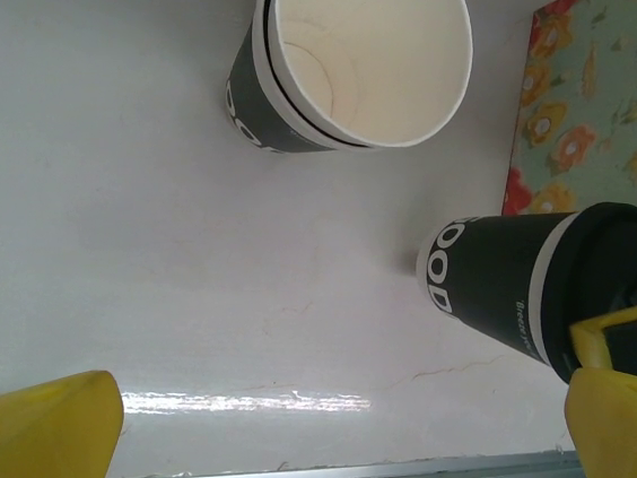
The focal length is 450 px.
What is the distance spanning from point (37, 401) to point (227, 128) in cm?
20.6

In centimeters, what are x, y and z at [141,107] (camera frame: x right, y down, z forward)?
(-9.6, -7.2, 24.3)

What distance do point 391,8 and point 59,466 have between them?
0.205 m

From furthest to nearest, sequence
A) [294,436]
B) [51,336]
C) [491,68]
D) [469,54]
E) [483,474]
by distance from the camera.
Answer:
[483,474], [491,68], [294,436], [51,336], [469,54]

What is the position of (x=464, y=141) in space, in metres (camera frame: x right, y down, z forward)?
(0.113, -0.075, 0.338)

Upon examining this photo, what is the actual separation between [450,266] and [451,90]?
4.13 inches

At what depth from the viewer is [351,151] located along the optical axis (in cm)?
29.7

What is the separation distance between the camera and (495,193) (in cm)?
35.5

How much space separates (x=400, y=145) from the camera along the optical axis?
0.545 feet

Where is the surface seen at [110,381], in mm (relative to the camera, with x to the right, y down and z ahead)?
(-43, 29, 94)

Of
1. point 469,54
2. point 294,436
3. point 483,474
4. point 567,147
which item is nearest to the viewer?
point 469,54

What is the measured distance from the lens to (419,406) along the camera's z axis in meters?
0.335

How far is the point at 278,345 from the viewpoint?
285 millimetres

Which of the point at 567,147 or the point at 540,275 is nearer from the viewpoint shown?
the point at 540,275

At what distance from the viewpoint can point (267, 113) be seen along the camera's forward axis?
0.188 m

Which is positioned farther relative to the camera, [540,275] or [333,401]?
[333,401]

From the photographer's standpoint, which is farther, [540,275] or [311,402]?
[311,402]

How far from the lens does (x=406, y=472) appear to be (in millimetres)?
334

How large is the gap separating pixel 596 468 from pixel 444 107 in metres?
0.136

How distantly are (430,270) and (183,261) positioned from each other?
0.146 metres

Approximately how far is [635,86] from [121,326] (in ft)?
1.145

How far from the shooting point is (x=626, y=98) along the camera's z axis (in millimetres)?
282

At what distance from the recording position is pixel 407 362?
0.328 metres
